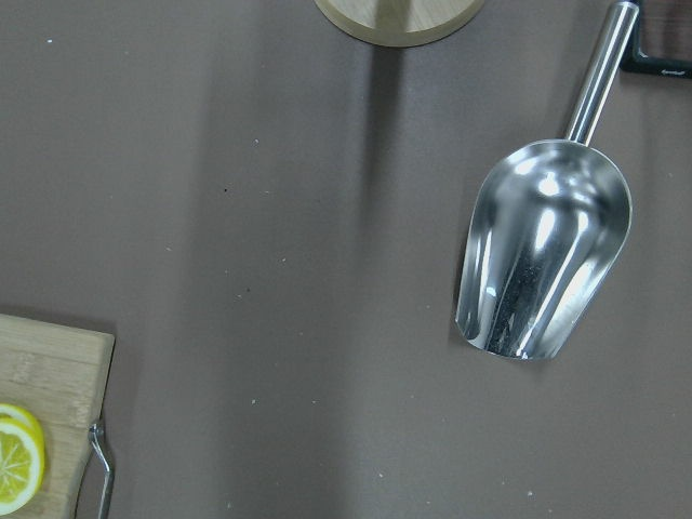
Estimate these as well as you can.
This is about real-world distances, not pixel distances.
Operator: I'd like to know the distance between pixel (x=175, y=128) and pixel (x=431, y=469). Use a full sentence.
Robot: The estimated distance from pixel (x=431, y=469) to pixel (x=175, y=128) is 31.2 centimetres.
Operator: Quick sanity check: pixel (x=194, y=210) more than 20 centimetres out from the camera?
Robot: Yes
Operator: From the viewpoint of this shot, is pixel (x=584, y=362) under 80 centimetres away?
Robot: Yes
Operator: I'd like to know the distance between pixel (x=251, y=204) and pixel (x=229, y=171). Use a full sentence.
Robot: The estimated distance from pixel (x=229, y=171) to pixel (x=251, y=204) is 3.0 centimetres.
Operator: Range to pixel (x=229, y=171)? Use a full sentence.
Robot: The range from the camera to pixel (x=229, y=171) is 37.3 centimetres.
